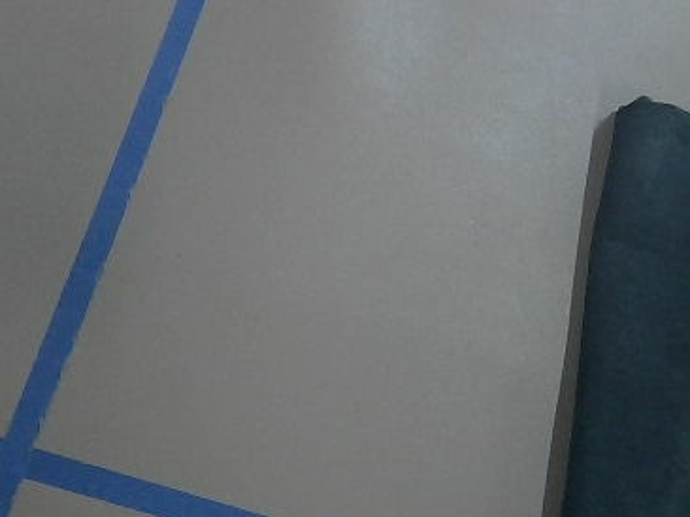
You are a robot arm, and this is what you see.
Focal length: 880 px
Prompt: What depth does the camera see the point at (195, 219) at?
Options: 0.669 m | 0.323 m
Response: 0.323 m

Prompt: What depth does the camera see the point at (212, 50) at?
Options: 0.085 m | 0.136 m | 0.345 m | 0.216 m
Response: 0.345 m

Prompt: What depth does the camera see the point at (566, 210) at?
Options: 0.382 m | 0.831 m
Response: 0.382 m

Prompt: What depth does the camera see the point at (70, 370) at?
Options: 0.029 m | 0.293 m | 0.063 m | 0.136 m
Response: 0.293 m

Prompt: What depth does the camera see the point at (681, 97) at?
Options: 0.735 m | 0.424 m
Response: 0.424 m

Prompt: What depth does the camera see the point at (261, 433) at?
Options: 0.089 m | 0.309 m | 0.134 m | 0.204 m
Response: 0.309 m

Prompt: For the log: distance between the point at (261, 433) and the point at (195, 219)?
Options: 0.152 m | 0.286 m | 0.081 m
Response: 0.081 m

